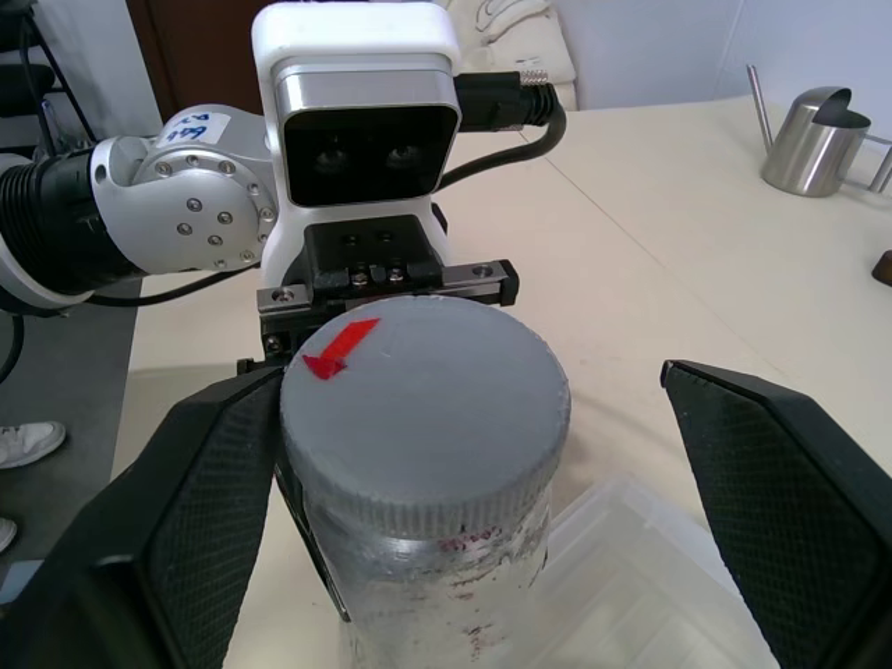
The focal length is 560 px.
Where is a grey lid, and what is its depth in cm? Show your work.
Position in the image: (435, 435)
Edge pixels: (283, 417), (569, 417)
Span in the image = 569 − 283 = 286 px
Physical span ≈ 4.2 cm
Depth = focal length × physical span ÷ span in the image = 560 × 4.2 ÷ 286 = 8.2 cm
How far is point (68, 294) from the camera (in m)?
0.234
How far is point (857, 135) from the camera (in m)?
0.525
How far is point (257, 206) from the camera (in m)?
0.212
